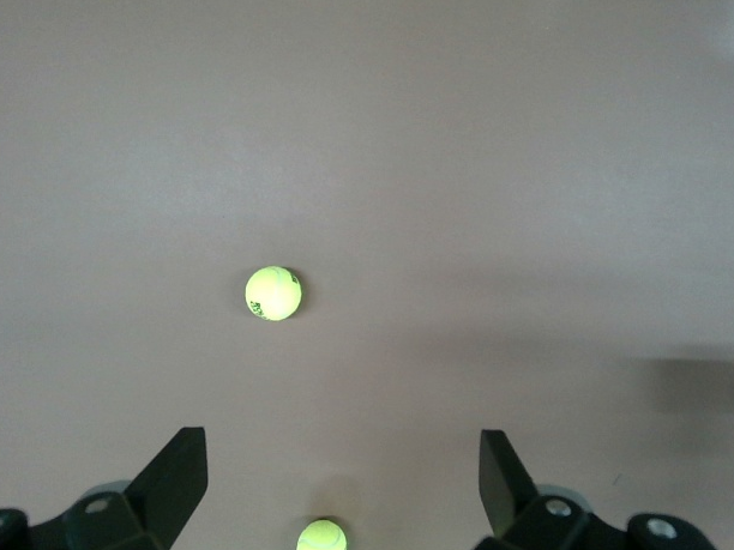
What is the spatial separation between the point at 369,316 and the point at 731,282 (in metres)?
0.490

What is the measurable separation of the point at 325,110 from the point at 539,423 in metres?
0.508

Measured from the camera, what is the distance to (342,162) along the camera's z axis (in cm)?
59.9

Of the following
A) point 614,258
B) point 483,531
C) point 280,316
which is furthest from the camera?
point 483,531

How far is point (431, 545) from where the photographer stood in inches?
25.83

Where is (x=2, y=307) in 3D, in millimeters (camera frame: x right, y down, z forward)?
(-485, 43, 618)

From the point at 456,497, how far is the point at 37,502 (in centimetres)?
58.8

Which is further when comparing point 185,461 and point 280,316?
point 280,316

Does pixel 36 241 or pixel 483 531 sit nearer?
pixel 36 241

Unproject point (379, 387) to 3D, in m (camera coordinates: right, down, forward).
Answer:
(0.017, 0.153, 0.631)

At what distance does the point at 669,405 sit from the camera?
0.634m

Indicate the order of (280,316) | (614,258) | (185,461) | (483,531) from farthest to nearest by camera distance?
(483,531)
(614,258)
(280,316)
(185,461)

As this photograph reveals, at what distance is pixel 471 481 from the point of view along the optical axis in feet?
2.117

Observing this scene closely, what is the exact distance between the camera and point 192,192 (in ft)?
1.979

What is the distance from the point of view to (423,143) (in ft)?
1.957

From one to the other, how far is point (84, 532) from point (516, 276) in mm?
581

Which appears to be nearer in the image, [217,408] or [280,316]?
[280,316]

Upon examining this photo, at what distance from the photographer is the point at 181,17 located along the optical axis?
0.580 meters

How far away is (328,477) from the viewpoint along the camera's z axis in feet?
2.117

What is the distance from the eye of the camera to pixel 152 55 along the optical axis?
1.918 ft

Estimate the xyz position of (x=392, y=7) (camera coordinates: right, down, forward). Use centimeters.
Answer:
(3.2, -33.3, 57.9)

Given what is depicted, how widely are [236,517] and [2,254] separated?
1.557 ft

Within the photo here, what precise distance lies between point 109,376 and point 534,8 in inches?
28.87
